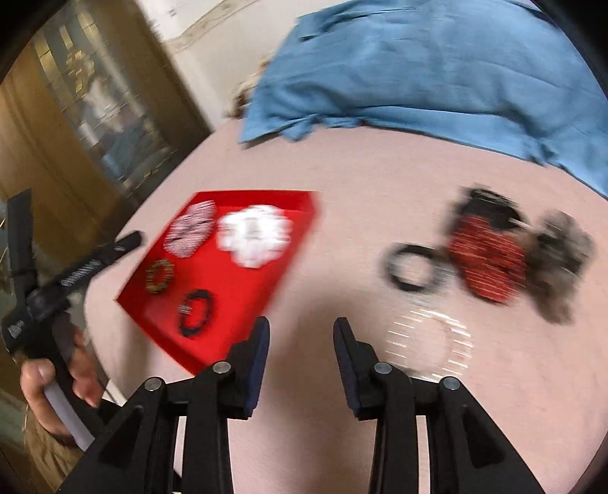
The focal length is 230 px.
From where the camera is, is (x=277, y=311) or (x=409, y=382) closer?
(x=409, y=382)

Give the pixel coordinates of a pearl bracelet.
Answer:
(429, 346)

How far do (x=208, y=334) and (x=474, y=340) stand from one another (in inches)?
10.28

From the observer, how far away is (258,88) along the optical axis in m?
0.518

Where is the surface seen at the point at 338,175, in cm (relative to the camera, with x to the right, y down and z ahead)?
(5.9, -13.3, 33.6)

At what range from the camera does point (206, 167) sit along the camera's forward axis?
54.1cm

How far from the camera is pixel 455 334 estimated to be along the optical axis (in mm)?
160

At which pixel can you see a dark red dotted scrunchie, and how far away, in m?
[488, 262], 0.161 m

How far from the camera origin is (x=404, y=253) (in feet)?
0.725

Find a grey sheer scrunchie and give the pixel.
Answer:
(559, 262)

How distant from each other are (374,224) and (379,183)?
81 millimetres

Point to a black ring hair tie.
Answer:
(412,268)

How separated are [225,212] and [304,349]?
258mm

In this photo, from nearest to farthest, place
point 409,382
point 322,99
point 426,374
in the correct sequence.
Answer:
point 409,382 < point 426,374 < point 322,99

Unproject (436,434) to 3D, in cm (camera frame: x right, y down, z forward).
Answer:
(4.4, 5.5, 5.0)

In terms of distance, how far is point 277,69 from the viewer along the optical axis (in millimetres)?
494

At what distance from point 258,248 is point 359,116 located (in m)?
0.400

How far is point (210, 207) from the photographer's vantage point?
34.5cm

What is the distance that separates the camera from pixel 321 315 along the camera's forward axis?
0.213 m

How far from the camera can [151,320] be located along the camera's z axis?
26.7cm

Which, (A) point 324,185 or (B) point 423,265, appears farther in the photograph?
(A) point 324,185
